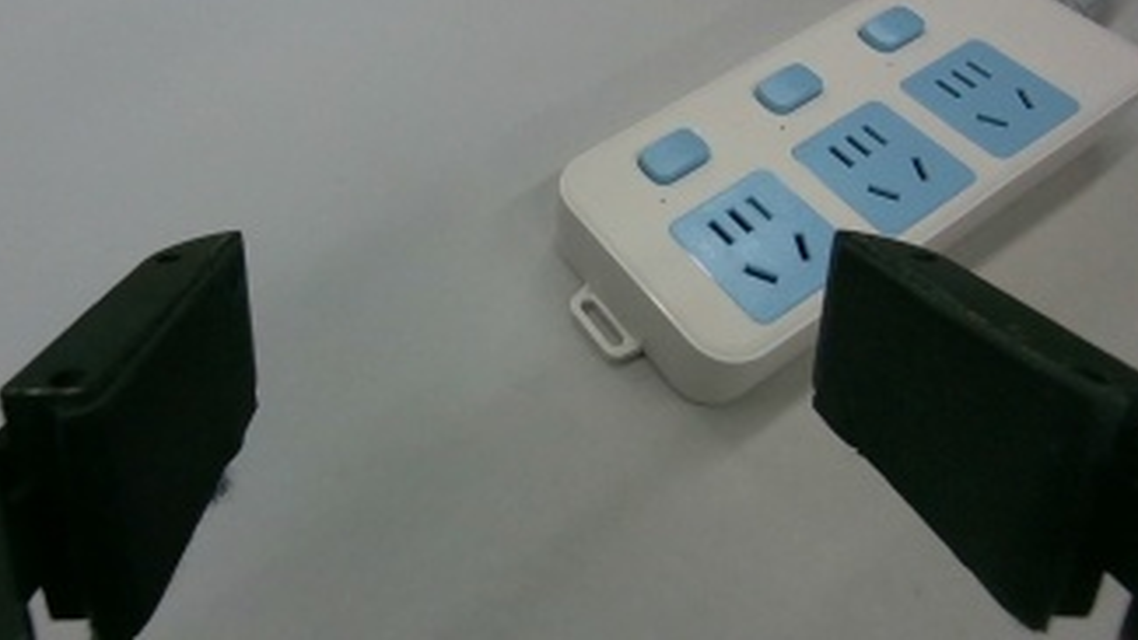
Calling sorted(objects, key=lambda o: o.y) on pixel coordinates with y pointing down, which is first, the light-blue button at (894,26) or the blue button at (674,155)?
(A) the blue button (B) the light-blue button
(B) the light-blue button
If a divider were set up midway between the socket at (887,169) and the blue button at (674,155), which compartment would the socket end up in, from the camera's view: right or left?
(A) right (B) left
(A) right
Dragging the socket to the right in the image: away from the centre or toward the centre?
(A) away from the centre (B) toward the centre
(A) away from the centre
If this photo were mirrored left-to-right, would the blue button at (674,155) then appear to the left of the white power strip?
(A) no (B) yes
(A) no
Using top-left origin pixel coordinates, which of the blue button at (674,155) or the light-blue button at (894,26) has the minimum vertical coordinate?
(A) the blue button (B) the light-blue button
(B) the light-blue button
